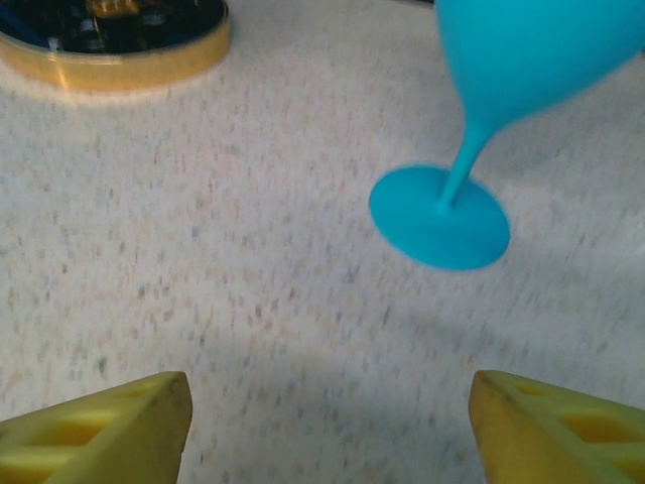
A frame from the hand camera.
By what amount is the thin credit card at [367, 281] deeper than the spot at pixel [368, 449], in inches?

Not found

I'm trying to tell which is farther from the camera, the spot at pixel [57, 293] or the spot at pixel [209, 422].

The spot at pixel [57, 293]

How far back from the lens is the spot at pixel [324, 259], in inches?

Around 7.1 in

